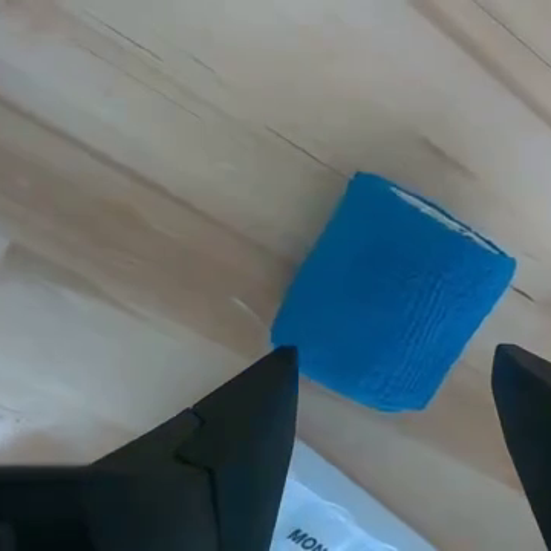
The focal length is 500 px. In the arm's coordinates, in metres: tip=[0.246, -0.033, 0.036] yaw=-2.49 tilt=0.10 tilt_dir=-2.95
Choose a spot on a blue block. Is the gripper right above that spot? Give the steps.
Blue block: at (394, 291)
Spot straight below the gripper: (384, 324)
Gap right in the image ≈ 0.002 m
Gap up in the image ≈ 0.007 m
Image right, in the arm's axes = (cos(yaw), sin(yaw)) = (cos(-2.49), sin(-2.49)) = (-0.795, -0.606)
Image up, in the arm's axes = (-sin(yaw), cos(yaw)) = (0.606, -0.795)
Move = gap right × image right + gap up × image up = 0.002 × (-0.795, -0.606) + 0.007 × (0.606, -0.795) = (0.003, -0.007) m
Goal = tip + move = (0.246, -0.033) + (0.003, -0.007) = (0.249, -0.040) m
Distance to move = √(0.003² + (-0.007)²) = 0.008 m
Lined up (within 0.02 m)? 0.008 < 0.02, so yes
